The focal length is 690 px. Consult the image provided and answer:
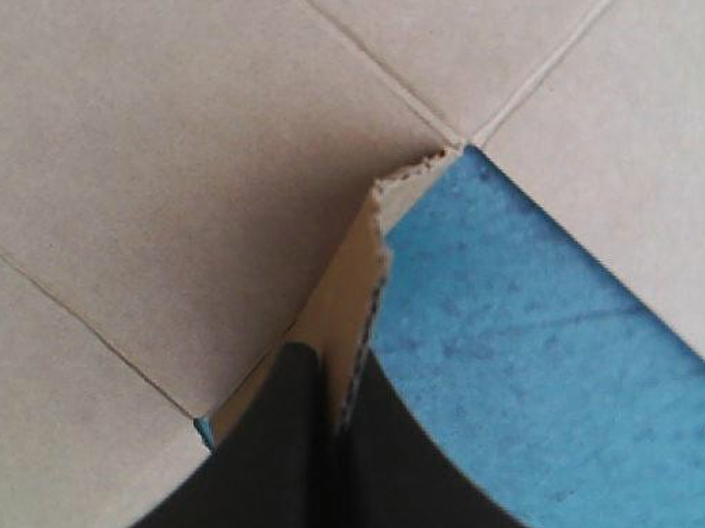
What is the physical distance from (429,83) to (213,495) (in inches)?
4.13

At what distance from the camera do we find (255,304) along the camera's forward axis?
0.166 metres

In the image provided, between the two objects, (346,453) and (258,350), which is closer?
(346,453)

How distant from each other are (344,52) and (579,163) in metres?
0.058

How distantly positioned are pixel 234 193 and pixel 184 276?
0.024m

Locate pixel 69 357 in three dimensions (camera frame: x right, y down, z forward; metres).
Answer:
(-0.070, 0.023, 0.172)

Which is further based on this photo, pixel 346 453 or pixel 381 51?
pixel 381 51

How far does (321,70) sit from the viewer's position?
0.151m

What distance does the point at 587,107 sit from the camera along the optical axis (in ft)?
0.506

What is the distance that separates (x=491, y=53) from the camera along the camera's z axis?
150 millimetres

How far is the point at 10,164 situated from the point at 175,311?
5.1 cm

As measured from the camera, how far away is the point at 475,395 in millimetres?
176

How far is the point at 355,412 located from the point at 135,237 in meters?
0.087

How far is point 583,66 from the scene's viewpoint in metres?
0.152

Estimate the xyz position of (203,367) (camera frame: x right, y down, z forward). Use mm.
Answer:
(-36, 25, 171)

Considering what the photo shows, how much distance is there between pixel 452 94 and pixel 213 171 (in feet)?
0.186

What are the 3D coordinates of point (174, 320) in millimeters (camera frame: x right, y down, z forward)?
(-43, 14, 167)

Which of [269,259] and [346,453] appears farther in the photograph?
[269,259]

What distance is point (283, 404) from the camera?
0.097 metres

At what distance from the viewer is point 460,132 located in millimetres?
155

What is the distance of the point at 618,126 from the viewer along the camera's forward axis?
15.6 cm
